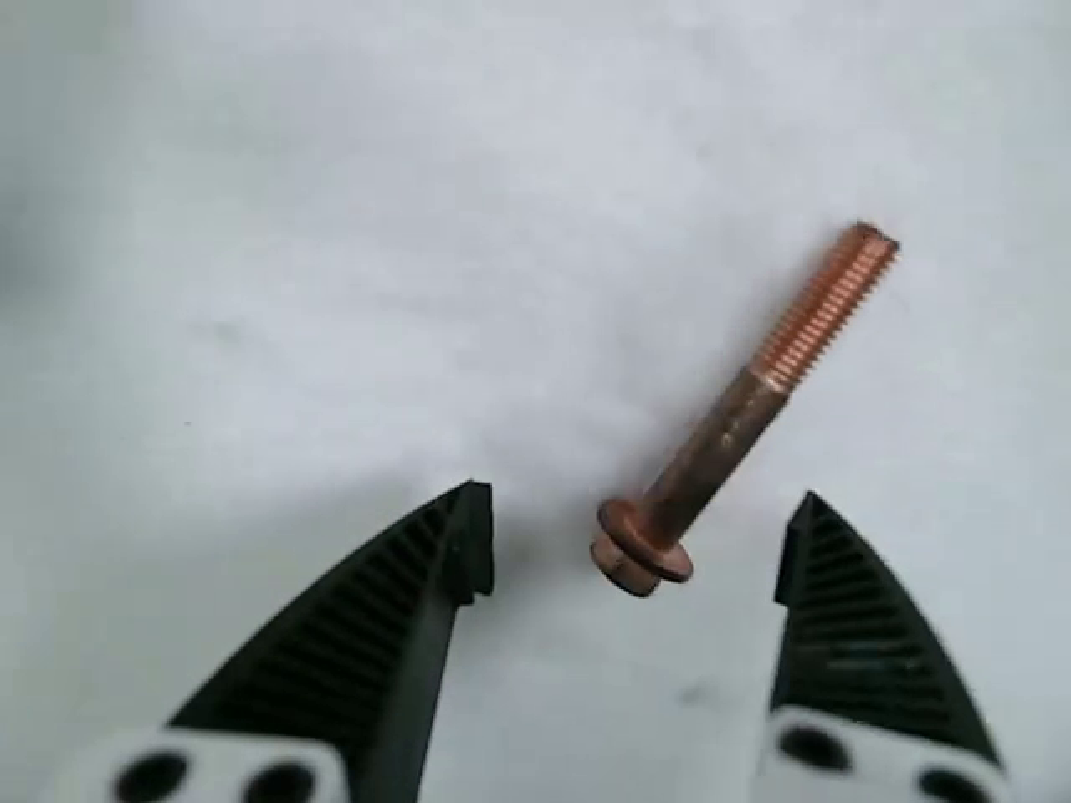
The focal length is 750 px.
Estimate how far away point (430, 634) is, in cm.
10.5
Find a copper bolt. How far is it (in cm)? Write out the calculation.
Pixel: (743, 402)
Endpoints: (617, 584), (848, 225)
Size in pixels = √((848 − 617)² + (584 − 225)²) = 427 px
Real size ≈ 7.6 cm
Distance = focal length × real size ÷ size in pixels = 750 × 7.6 ÷ 427 = 13.3 cm
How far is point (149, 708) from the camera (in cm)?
16.4
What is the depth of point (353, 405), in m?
0.14
